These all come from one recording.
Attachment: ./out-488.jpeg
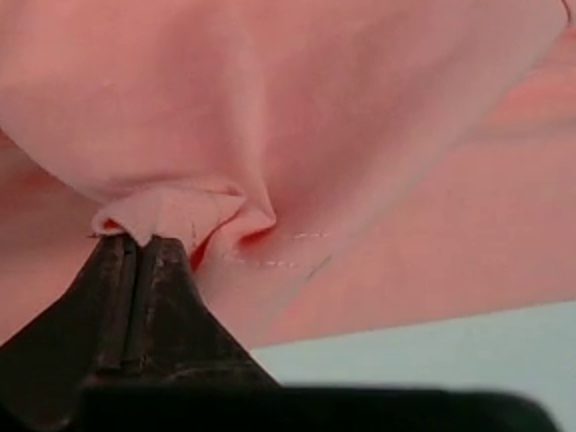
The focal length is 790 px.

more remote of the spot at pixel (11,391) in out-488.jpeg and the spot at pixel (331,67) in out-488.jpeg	spot at pixel (331,67) in out-488.jpeg
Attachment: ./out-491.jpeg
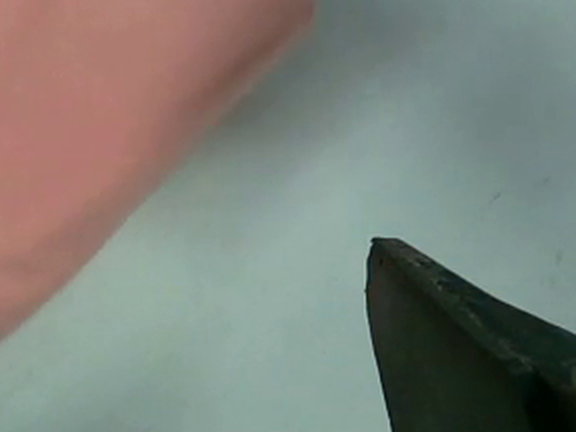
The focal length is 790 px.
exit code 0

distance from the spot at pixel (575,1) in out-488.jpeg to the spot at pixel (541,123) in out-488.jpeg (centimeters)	5.7
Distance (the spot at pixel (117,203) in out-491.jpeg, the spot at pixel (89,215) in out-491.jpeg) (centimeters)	1.3
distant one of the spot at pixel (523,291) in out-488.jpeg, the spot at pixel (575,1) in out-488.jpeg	spot at pixel (523,291) in out-488.jpeg
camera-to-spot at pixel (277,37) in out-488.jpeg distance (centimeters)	25.7
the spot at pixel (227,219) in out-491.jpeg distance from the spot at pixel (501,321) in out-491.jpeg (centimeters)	22.8
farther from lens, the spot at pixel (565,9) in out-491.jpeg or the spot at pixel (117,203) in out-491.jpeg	spot at pixel (565,9) in out-491.jpeg
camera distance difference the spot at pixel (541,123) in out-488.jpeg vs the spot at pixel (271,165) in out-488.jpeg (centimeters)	10.6
